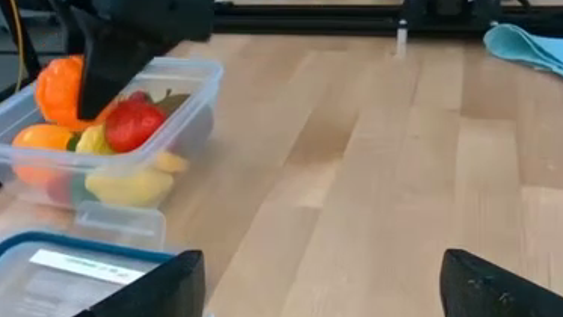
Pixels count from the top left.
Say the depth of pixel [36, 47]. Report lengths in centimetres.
324.1 cm

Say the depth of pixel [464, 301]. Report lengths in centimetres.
9.3 cm

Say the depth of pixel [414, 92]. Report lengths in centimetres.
51.0 cm

